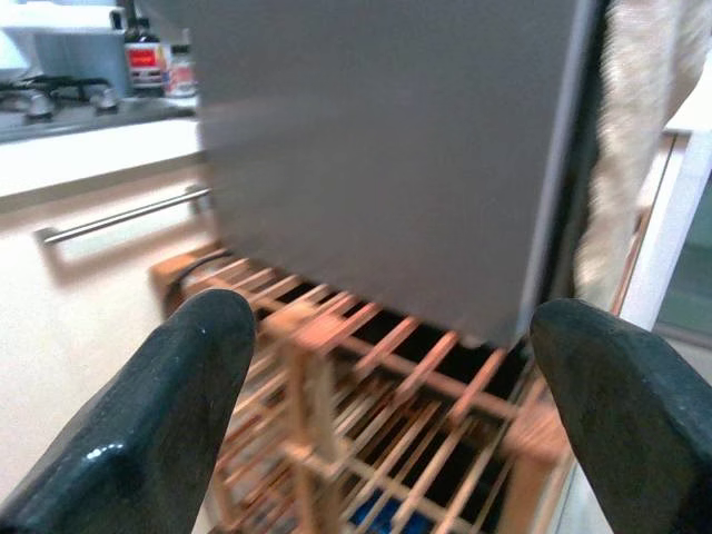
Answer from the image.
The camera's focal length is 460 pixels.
1. camera to the point at (567, 19) distance pls
Report lengths in centimeters. Answer in a sentence.
From the viewpoint of this photo, the point at (567, 19) is 25.7 centimetres away.
2. Order the point at (559, 309) and the point at (500, 424) by distance to the camera: which is closest? Answer in a sentence.
Of the point at (559, 309) and the point at (500, 424), the lower depth value goes to the point at (559, 309).
3. How far does the point at (660, 418) lie from the point of view of this shot? Report lengths in centimeters. Answer in a sentence.
From the lens, the point at (660, 418) is about 6.3 centimetres away.
4. The point at (97, 404) is less than 2.6 centimetres from camera, true? Return a boolean.
False
5. Which one's further back, the point at (483, 397) or the point at (540, 233)? Answer in a sentence.
Out of the point at (483, 397) and the point at (540, 233), the one further from the camera is the point at (483, 397).
6. Judging from the image, how far is the point at (97, 404) from the point at (567, 19)? Report lengths in centimeters. Answer in a sentence.
The segment joining the point at (97, 404) and the point at (567, 19) has a length of 29.5 centimetres.
7. dist the point at (483, 397) to the point at (500, 424)? Report lengths in centimeters. Answer in a sentence.
The segment joining the point at (483, 397) and the point at (500, 424) has a length of 2.4 centimetres.
